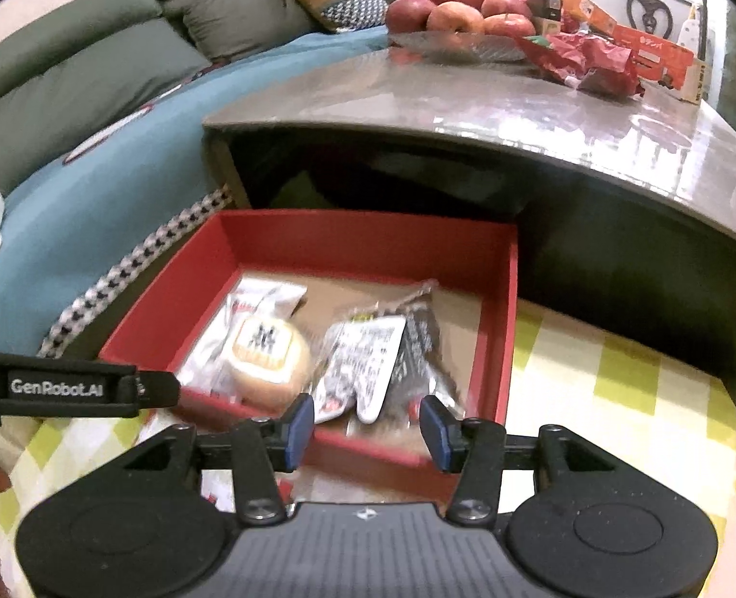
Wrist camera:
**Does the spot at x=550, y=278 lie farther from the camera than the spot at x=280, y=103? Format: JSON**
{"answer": false}

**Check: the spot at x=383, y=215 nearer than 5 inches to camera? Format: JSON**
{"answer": false}

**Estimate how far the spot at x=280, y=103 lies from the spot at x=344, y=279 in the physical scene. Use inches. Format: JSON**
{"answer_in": 7.4}

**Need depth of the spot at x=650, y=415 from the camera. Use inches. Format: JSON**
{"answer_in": 7.3}

